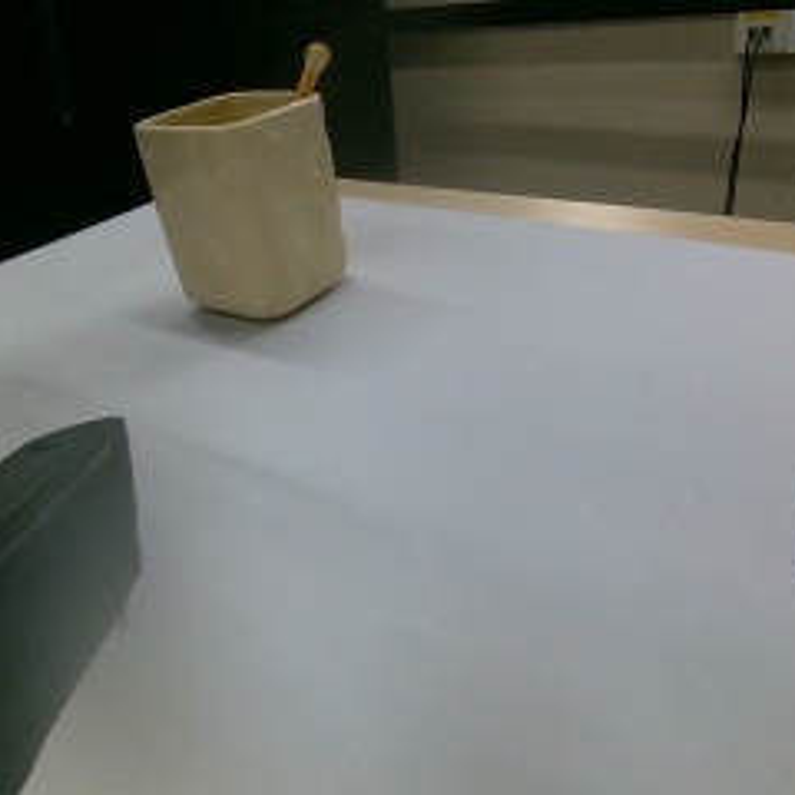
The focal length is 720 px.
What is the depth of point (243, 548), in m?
0.256
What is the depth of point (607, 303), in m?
0.378
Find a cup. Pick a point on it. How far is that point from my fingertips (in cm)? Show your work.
Where the fingertips would meet: pixel (463, 438), depth ≈ 11.2 cm
Cup: pixel (233, 150), depth ≈ 35.3 cm
Ahead = object depth - fingertip depth = 35.3 - 11.2 = 24.1 cm
Right of the fingertips ≈ -9.4 cm
Down from the fingertips ≈ -12.7 cm
Distance = √(ahead² + right² + down²) = √(24.1² + (-9.4)² + (-12.7)²) = 28.8 cm
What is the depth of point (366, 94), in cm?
141.4
